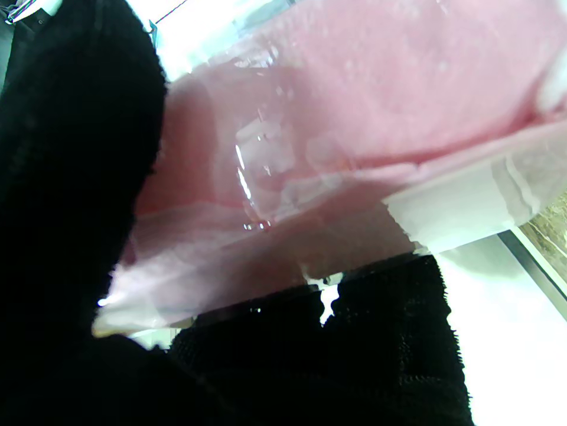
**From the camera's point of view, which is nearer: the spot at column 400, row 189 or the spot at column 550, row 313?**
the spot at column 400, row 189

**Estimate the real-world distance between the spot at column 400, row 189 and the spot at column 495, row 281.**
about 51.7 centimeters

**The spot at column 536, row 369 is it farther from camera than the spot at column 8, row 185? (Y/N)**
Y

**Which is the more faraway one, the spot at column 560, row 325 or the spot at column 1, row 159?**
the spot at column 560, row 325

